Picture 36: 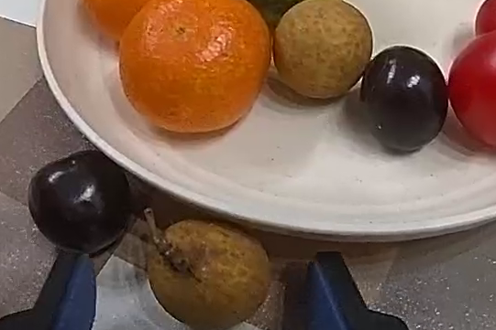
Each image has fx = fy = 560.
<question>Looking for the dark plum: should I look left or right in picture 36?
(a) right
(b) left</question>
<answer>b</answer>
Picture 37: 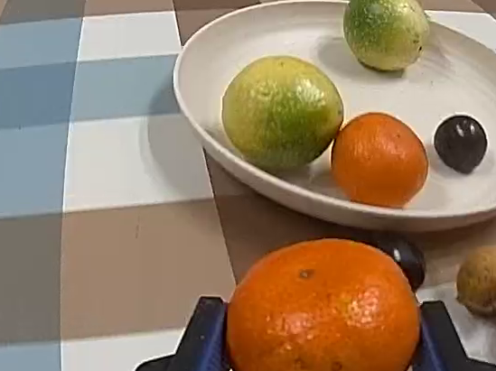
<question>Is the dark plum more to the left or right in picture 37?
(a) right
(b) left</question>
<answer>a</answer>
